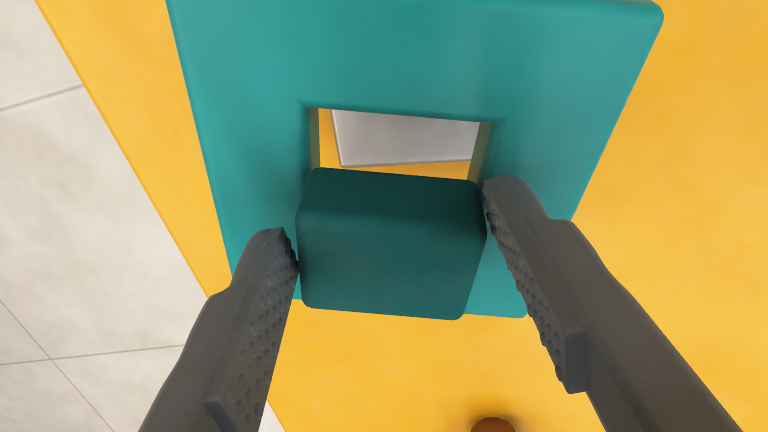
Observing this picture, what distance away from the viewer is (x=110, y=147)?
3.917 feet

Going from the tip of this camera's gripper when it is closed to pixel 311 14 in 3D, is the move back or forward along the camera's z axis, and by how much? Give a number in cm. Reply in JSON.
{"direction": "back", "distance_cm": 3.1}

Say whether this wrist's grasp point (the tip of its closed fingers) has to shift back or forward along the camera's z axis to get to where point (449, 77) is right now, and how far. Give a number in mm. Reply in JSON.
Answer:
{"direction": "back", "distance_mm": 23}

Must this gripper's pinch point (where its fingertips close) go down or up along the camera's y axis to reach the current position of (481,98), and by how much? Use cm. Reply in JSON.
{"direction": "up", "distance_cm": 3.1}

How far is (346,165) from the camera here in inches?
10.31

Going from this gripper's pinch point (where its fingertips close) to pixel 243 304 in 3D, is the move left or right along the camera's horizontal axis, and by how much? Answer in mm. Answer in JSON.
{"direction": "left", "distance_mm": 32}

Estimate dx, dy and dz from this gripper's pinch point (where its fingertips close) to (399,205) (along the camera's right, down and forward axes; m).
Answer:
(0.003, -0.002, -0.017)

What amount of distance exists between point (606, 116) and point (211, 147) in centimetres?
11.2

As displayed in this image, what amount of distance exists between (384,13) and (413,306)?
3.20 inches

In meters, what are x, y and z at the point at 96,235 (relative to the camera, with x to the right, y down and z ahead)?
(-0.900, 0.061, 1.362)

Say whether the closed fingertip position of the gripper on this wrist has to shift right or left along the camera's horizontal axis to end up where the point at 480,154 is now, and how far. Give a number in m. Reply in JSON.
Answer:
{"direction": "right", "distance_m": 0.029}

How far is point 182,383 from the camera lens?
7.9 centimetres

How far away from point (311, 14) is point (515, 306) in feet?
0.417

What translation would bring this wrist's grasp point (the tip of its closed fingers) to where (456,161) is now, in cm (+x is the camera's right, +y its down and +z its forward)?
(4.1, -3.1, 11.7)

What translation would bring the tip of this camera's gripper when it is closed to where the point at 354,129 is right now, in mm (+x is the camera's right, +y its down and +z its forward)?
(-18, -49, 115)

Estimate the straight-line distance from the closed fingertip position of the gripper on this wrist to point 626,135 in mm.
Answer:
208

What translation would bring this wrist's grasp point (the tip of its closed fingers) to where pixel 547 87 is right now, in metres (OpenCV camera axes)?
(0.041, -0.033, -0.023)

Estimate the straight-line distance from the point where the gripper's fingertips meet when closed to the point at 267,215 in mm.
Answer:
41

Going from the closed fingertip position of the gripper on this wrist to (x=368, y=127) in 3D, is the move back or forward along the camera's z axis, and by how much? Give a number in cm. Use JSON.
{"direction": "forward", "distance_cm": 11.3}

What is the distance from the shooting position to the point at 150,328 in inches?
61.00
